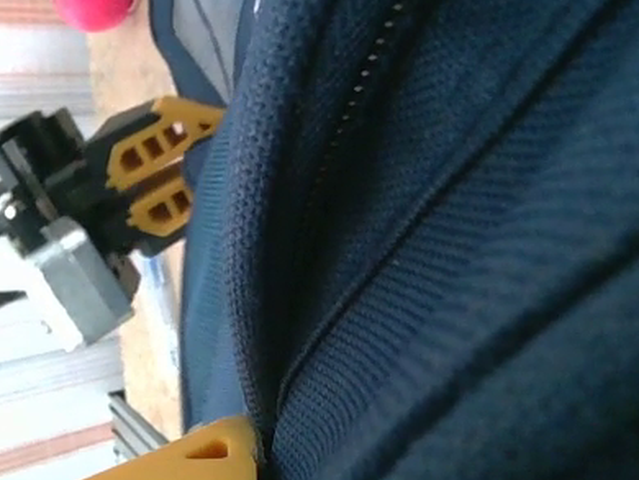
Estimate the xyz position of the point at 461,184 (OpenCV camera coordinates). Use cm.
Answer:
(1.4, -0.6, 6.5)

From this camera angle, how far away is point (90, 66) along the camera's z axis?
2.283 ft

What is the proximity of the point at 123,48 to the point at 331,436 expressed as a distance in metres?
0.601

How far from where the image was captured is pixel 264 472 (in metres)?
0.078

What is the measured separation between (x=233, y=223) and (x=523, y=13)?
3.8 centimetres

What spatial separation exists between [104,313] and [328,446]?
0.631 feet

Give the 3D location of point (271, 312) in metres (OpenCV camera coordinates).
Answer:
(-0.006, 0.009, 0.082)

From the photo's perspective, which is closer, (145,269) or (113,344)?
(145,269)

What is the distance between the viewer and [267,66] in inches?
2.64

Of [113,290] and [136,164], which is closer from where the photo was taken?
[113,290]

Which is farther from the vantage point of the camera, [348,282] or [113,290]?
[113,290]

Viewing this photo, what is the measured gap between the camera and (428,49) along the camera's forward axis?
2.71 inches

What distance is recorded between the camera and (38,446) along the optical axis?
0.781 m

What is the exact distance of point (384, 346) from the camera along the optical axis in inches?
2.64

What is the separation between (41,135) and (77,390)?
58.8 cm

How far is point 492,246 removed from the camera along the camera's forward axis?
0.188 feet

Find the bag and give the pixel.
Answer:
(502, 153)

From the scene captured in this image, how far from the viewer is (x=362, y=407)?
0.066 metres
